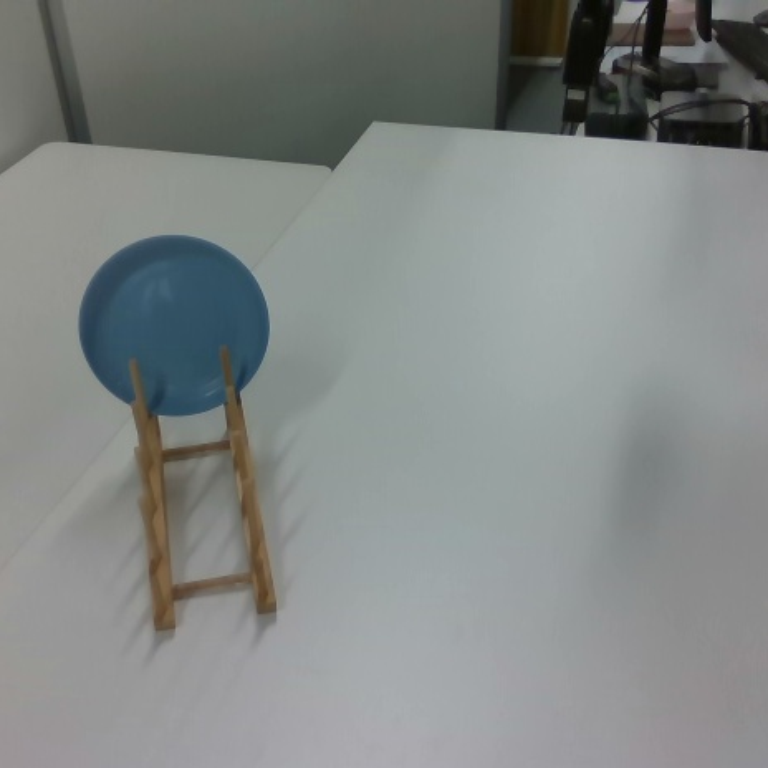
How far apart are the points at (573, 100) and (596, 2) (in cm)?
8.9
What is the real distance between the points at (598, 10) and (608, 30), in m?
0.027
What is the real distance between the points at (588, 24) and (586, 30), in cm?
0.6
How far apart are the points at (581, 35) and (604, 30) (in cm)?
4.8
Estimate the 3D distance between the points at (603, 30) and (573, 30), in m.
0.051
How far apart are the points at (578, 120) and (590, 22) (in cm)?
9.7
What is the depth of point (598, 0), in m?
0.923
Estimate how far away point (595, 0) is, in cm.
92.4
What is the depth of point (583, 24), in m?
0.913
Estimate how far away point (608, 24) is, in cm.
94.9
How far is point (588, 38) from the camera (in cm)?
91.8
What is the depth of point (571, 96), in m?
0.967
